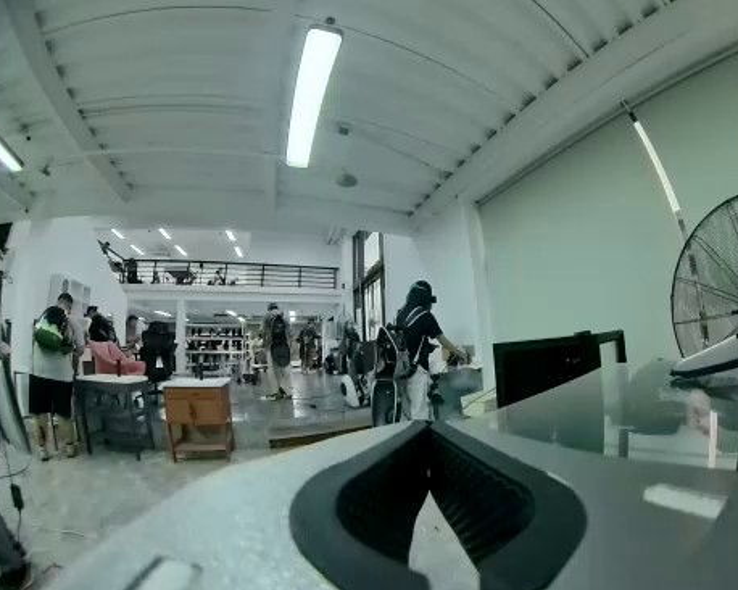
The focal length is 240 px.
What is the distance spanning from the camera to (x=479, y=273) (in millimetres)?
2270

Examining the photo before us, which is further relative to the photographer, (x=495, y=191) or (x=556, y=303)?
(x=495, y=191)

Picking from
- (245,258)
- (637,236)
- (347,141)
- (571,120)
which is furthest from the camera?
(245,258)

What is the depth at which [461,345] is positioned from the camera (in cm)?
235.2

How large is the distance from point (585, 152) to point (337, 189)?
8.200 feet

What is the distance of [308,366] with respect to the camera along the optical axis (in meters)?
4.21

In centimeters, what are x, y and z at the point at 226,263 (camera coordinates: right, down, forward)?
(-252.4, -55.1, 415.1)

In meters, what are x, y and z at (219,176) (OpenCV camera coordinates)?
(-1.645, -1.255, 2.391)

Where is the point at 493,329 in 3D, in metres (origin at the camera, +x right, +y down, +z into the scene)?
(1.215, 0.343, 2.158)

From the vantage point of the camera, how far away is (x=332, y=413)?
2.84 m

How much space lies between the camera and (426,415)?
5.702 feet

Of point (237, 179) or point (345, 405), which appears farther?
point (345, 405)

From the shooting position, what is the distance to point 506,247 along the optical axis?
6.711ft

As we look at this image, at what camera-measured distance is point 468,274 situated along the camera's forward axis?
7.610 feet

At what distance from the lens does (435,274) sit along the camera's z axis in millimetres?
2848

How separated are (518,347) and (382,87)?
6.256 ft

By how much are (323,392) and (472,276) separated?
2721 millimetres

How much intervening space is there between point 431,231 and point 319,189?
144.5cm

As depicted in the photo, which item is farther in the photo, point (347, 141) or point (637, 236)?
point (347, 141)

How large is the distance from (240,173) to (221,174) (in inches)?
8.68

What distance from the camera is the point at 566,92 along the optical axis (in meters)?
1.10

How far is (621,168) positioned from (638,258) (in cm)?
66.4

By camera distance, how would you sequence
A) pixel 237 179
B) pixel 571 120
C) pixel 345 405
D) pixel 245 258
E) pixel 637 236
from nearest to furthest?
pixel 637 236 < pixel 571 120 < pixel 237 179 < pixel 345 405 < pixel 245 258
